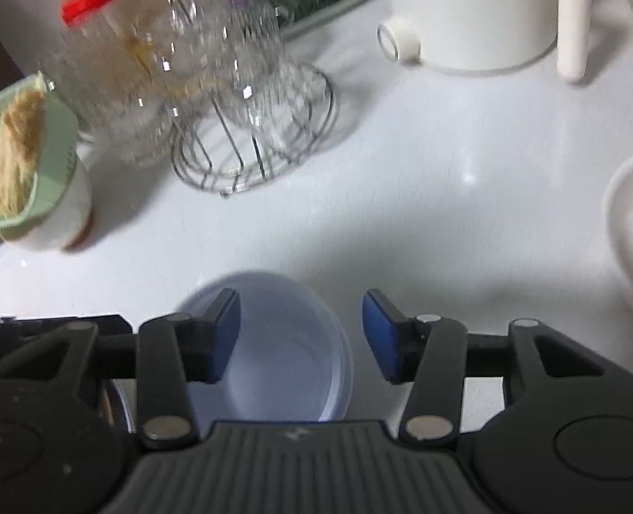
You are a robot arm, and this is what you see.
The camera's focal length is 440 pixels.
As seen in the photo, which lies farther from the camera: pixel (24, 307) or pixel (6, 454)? Pixel (24, 307)
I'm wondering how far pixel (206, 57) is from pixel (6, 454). 28.8 centimeters
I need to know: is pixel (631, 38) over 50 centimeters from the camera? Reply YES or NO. NO
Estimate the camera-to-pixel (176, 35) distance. 34.0 centimeters
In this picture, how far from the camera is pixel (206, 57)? 27.9 centimeters
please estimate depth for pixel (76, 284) 38.3 centimeters
